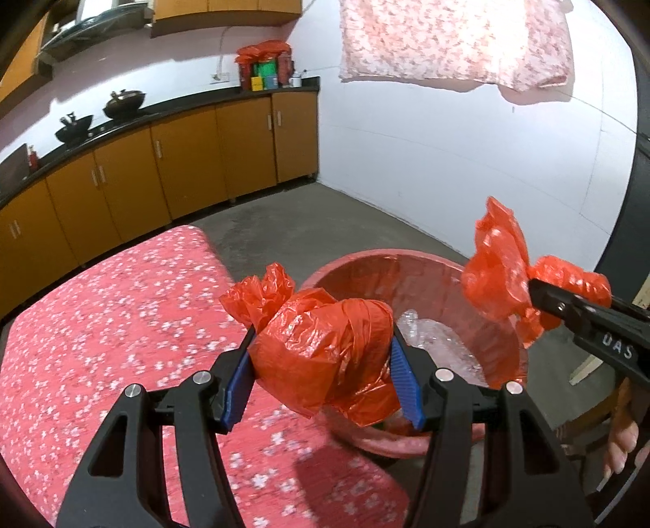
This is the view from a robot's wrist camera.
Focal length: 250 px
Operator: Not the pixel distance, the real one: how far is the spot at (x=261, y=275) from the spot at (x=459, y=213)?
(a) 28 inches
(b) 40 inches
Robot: (b) 40 inches
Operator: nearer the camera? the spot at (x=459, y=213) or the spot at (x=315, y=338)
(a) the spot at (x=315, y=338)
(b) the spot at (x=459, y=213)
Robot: (a) the spot at (x=315, y=338)
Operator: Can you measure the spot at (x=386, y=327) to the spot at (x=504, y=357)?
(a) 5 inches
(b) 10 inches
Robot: (b) 10 inches
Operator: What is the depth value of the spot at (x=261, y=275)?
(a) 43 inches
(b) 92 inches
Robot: (a) 43 inches
